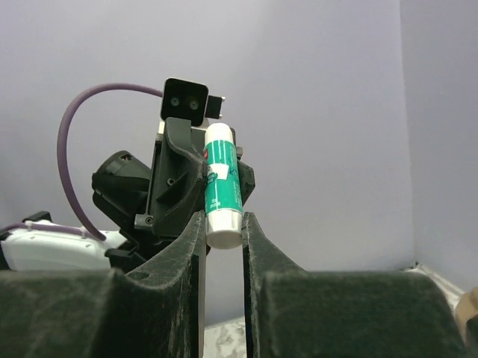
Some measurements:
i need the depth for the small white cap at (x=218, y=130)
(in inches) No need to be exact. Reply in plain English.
Roughly 7 inches from the viewpoint.
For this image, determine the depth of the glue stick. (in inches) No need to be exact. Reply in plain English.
The glue stick sits about 6 inches away.
